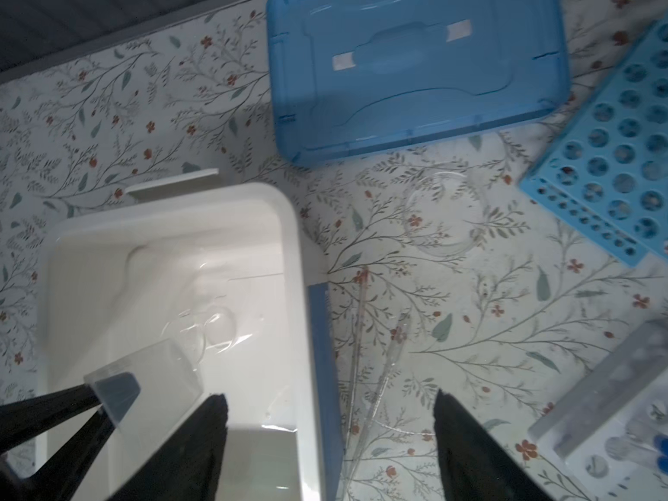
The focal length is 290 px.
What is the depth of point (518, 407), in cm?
30.4
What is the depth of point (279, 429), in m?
0.362
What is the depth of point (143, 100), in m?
0.455
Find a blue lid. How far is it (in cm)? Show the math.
Location: (395, 69)
Edge pixels: (270, 79), (567, 58)
Apparent size = sqrt((567 - 270)**2 + (79 - 58)**2) = 298 px
True size ~ 34.3 cm
Depth = focal length * true size / apparent size = 290 * 34.3 / 298 = 33.4 cm
